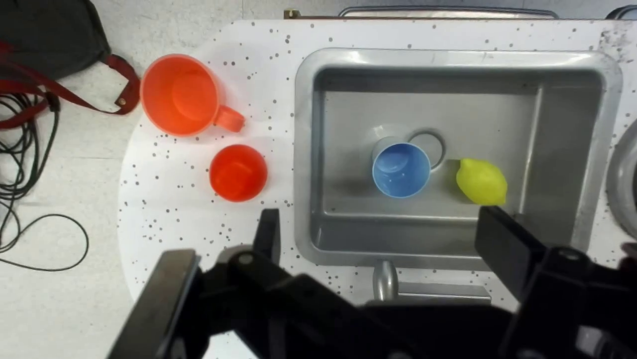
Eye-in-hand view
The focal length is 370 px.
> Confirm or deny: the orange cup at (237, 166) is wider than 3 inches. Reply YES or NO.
NO
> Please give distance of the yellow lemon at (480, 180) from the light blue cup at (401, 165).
3.1 inches
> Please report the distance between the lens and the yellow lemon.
13.2 inches
